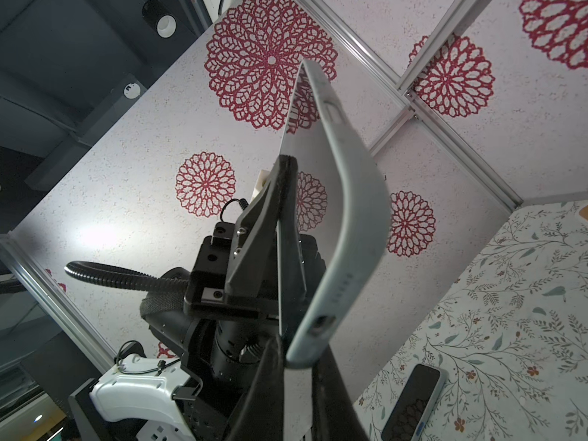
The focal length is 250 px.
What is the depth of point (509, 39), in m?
0.44
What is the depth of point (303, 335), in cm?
7.2
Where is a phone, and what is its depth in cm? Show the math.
Pixel: (407, 419)
Edge pixels: (399, 398), (430, 414)
Apparent size = sqrt((430 - 399)^2 + (414 - 398)^2) = 35 px
Real size: about 6.3 cm
Distance = focal length * real size / apparent size = 250 * 6.3 / 35 = 45.0 cm
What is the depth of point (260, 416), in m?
0.06
